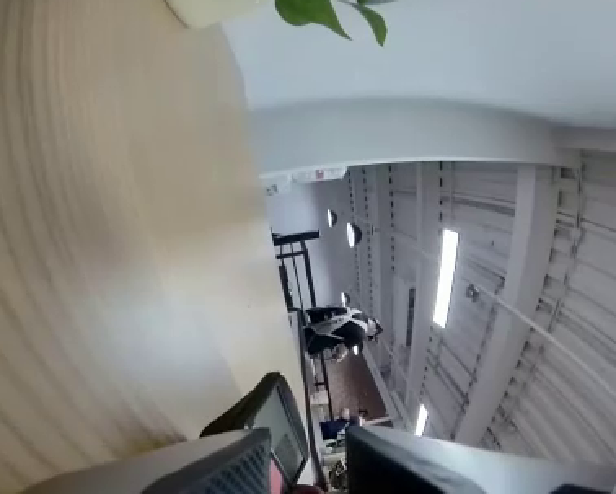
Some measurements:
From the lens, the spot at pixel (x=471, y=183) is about 8.9 feet away.
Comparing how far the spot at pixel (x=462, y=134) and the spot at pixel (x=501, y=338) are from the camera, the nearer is the spot at pixel (x=462, y=134).
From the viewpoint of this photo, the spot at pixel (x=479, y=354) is 8.4 feet away.
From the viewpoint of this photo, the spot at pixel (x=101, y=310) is 0.2 feet away.
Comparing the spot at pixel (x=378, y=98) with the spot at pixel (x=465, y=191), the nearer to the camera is the spot at pixel (x=378, y=98).
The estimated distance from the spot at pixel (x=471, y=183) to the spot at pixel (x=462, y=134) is 6.4 feet.
